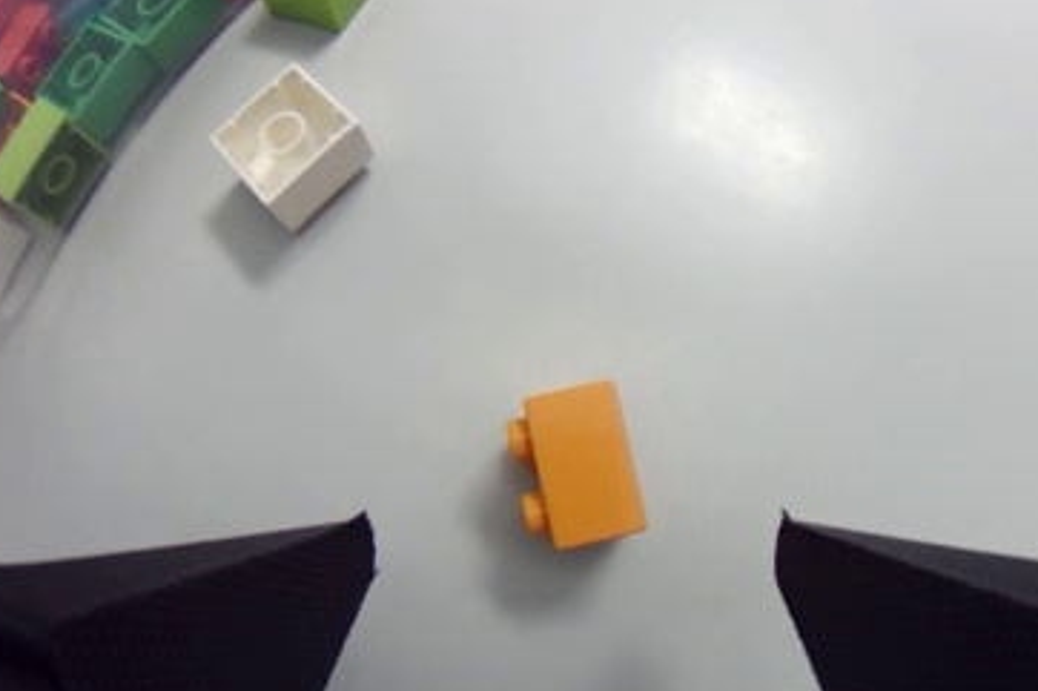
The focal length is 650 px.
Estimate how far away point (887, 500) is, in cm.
15.8
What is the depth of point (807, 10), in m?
0.18
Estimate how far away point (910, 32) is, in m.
0.19
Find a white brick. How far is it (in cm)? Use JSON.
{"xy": [293, 136], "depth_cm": 15.2}
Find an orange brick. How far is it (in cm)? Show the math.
Position in the image: (577, 463)
Edge pixels: (557, 392), (590, 546)
Span in the image = √((590 - 557)² + (546 - 392)²) = 157 px
Physical span ≈ 3.2 cm
Depth = focal length · physical span / span in the image = 650 · 3.2 / 157 = 13.2 cm
